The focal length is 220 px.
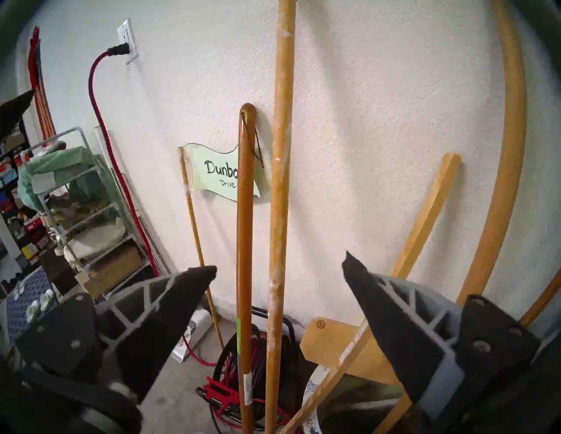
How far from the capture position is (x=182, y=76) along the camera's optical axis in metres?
0.44

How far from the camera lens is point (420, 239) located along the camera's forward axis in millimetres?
311

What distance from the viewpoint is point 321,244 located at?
1.647ft

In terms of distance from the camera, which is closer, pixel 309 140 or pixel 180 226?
pixel 309 140

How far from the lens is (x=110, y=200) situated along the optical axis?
86.6cm

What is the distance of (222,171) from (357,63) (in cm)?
36.7

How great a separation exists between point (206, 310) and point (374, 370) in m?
0.87

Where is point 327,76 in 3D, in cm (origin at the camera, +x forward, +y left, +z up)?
(31.9, -8.0, 21.8)

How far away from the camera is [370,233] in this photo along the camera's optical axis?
16.89 inches

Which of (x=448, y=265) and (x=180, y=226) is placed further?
(x=180, y=226)

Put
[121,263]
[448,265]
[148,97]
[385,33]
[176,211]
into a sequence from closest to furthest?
[385,33]
[448,265]
[148,97]
[176,211]
[121,263]

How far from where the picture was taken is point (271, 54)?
0.34 m

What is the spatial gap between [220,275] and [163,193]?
0.38 m

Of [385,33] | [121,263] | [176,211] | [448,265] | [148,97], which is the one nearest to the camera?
[385,33]

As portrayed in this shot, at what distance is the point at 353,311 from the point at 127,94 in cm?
90.4

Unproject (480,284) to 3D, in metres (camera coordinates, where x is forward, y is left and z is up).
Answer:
(0.239, -0.276, -0.098)

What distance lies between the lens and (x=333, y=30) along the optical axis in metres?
0.28

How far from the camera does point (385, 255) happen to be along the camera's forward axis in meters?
0.44

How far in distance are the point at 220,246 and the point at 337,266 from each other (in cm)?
39.6

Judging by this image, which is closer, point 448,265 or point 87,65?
point 448,265

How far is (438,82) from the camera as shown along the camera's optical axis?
0.25 m

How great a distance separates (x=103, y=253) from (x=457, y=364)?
3.730 feet

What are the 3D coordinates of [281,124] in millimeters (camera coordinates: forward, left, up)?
(272, -5, 116)
